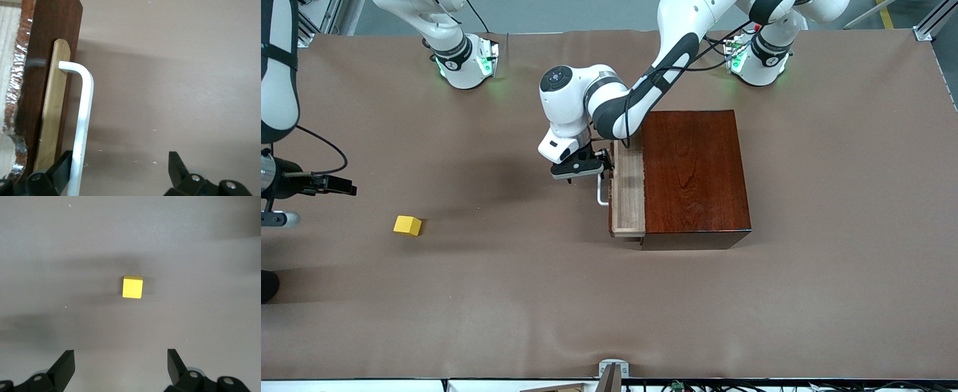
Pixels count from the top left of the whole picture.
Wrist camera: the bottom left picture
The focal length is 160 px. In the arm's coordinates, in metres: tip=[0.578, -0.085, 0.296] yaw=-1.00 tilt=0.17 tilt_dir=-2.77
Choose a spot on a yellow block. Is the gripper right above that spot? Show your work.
Yellow block: at (133, 287)
Going straight down, the gripper lands at: (129, 289)
Error right in the image ≈ 0.010 m
Error up in the image ≈ 0.006 m
Image right, in the arm's axes = (cos(yaw), sin(yaw)) = (cos(-1.00), sin(-1.00)) = (0.540, -0.841)
Image up, in the arm's axes = (-sin(yaw), cos(yaw)) = (0.841, 0.540)
Move = error right · image right + error up · image up = 0.010 · (0.540, -0.841) + 0.006 · (0.841, 0.540) = (0.010, -0.005) m
Goal = tip + move = (0.578, -0.085) + (0.010, -0.005) = (0.588, -0.090) m
Distance to move = √(0.010² + (-0.005)²) = 0.011 m
Lined up (within 0.02 m)? 0.011 < 0.02, so yes
